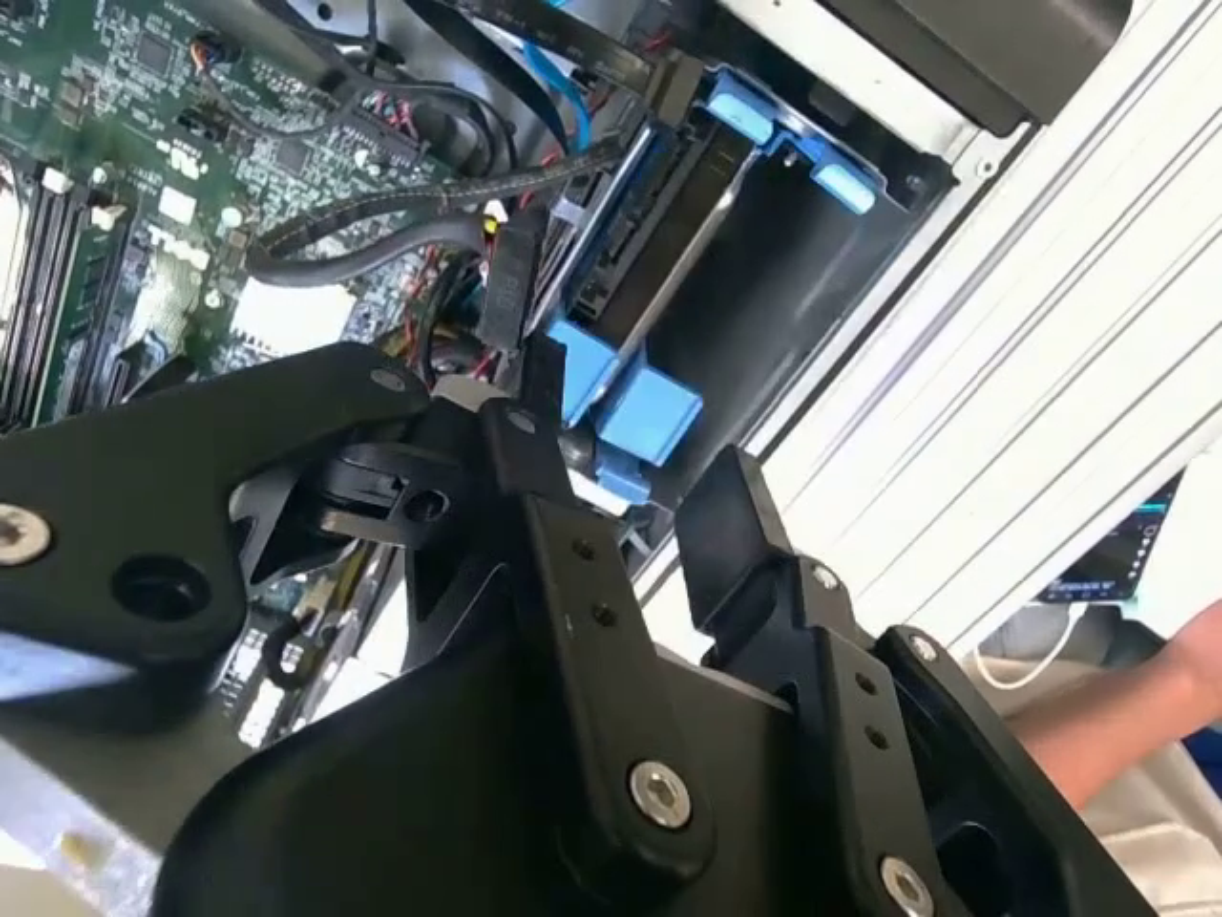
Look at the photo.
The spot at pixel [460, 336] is 6 cm above the tabletop.
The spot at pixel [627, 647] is 29 cm above the tabletop.
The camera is 35 cm above the tabletop.
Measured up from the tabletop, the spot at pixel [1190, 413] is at 0 cm.
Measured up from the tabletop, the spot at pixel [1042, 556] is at 0 cm.
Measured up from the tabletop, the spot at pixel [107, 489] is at 29 cm.
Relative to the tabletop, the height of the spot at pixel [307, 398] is 26 cm.
